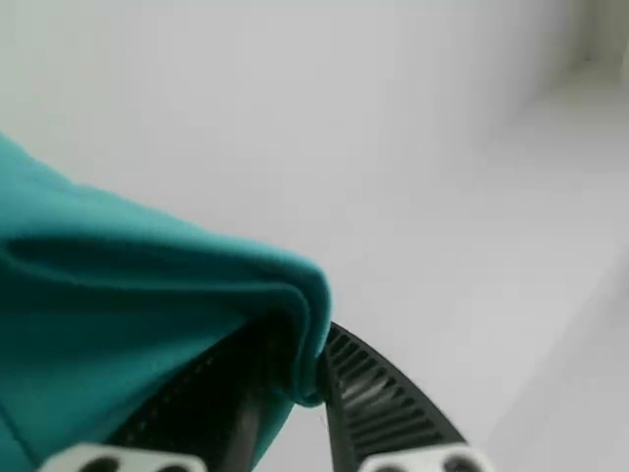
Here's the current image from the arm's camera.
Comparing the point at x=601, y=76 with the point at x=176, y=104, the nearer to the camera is the point at x=176, y=104.
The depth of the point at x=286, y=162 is 62 cm.
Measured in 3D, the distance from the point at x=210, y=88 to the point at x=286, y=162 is 15 cm.
